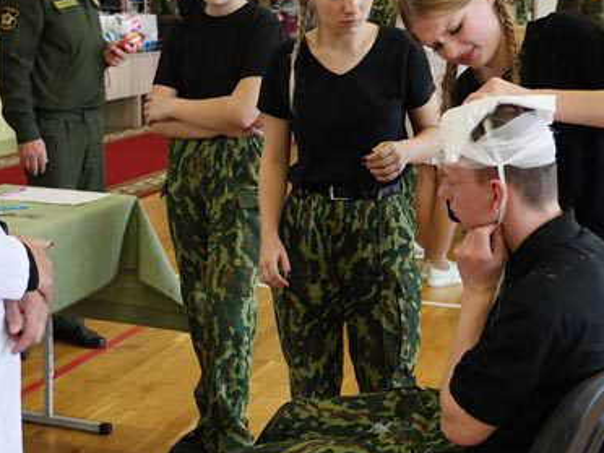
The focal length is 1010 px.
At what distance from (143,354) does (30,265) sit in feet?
7.80

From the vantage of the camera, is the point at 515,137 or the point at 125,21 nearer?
the point at 515,137

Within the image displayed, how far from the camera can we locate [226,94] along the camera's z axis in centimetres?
272

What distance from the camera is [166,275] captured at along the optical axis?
2.92 meters

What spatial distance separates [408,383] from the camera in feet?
7.99

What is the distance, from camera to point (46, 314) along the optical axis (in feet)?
5.28

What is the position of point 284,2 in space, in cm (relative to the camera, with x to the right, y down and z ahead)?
(-22, -290, 1299)

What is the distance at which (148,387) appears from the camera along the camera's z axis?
11.7 feet

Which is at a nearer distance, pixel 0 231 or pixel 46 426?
pixel 0 231

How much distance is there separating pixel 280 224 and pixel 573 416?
106cm

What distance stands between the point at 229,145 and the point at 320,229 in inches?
20.5

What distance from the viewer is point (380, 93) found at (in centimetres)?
228

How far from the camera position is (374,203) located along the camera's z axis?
7.55 ft

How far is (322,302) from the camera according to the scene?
93.6 inches

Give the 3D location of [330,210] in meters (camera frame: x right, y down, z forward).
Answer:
(0.06, -0.04, 2.31)

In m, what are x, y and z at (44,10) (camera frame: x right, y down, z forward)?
(-0.89, -0.75, 3.45)

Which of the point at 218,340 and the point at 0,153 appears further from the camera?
the point at 0,153

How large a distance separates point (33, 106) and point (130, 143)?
16.7 feet

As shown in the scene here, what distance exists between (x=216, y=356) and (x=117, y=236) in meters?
0.44

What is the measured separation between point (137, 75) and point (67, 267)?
6999 mm

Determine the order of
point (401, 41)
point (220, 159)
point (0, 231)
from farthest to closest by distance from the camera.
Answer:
1. point (220, 159)
2. point (401, 41)
3. point (0, 231)

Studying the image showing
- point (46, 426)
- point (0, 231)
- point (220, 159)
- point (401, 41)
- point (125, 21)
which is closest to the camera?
point (0, 231)

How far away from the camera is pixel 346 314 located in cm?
242
